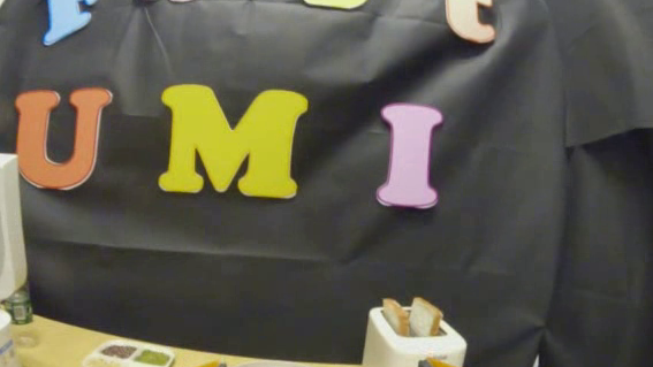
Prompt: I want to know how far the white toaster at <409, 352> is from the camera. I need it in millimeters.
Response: 449

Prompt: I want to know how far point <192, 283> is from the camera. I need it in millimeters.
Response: 865

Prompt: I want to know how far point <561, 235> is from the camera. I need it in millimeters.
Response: 933

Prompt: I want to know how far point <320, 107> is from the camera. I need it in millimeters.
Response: 935

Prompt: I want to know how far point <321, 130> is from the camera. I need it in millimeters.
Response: 933

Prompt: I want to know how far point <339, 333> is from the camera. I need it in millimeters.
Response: 895

